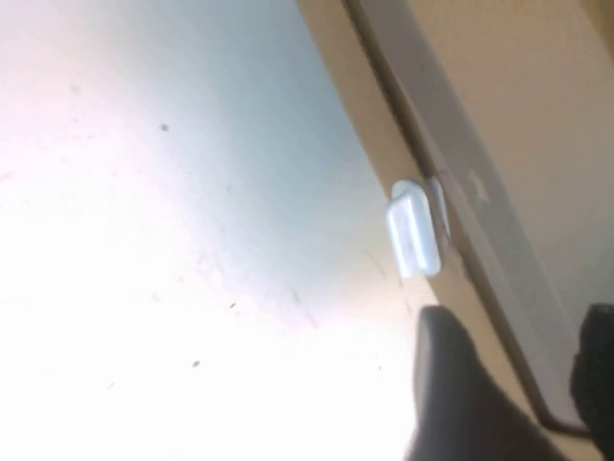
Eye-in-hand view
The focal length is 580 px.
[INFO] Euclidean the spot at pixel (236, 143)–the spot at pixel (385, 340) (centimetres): 16.3
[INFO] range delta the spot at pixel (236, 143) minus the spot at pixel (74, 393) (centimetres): 7.3
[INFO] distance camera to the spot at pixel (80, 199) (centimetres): 28.6
